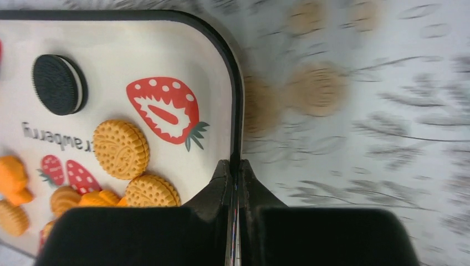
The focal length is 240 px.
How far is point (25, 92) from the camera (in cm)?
20.1
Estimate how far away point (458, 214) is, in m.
0.12
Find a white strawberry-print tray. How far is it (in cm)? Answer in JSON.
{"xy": [161, 75], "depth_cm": 15.5}
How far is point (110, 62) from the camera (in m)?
0.17
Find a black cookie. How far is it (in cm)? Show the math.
Position in the image: (59, 80)
Opposite edges: (54, 55), (66, 114)
Apparent size = √((66 − 54)² + (114 − 55)²) = 60 px
Physical size ≈ 4.3 cm
Depth = focal length × physical size / apparent size = 240 × 4.3 / 60 = 17.2 cm
